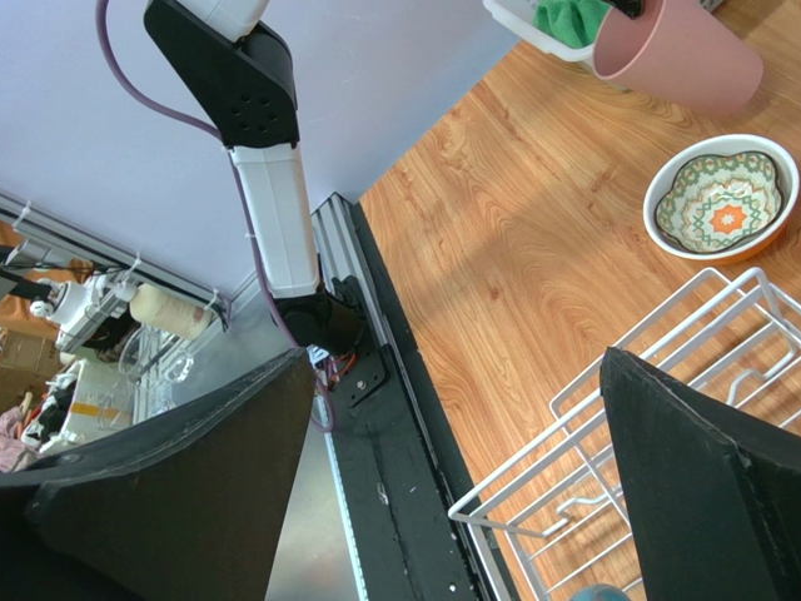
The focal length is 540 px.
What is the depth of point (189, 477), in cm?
8.3
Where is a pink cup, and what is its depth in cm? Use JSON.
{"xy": [670, 55], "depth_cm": 43.2}
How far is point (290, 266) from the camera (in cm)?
56.2
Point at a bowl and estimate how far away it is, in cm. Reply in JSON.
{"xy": [721, 194], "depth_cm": 47.2}
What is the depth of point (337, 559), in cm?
58.3
